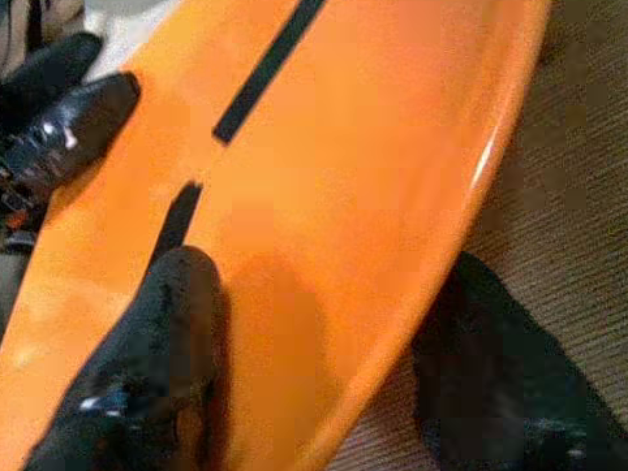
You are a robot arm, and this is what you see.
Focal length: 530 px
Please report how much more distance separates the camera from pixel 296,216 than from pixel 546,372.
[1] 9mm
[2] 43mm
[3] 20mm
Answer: 2
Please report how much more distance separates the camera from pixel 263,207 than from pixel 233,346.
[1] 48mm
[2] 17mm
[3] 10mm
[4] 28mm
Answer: 4
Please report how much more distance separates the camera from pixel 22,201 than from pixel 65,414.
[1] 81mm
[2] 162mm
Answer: 2
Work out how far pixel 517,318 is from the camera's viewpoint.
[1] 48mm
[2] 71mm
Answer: 2
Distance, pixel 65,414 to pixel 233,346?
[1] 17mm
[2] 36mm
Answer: 2
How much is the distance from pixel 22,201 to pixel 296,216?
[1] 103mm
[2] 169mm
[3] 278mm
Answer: 2
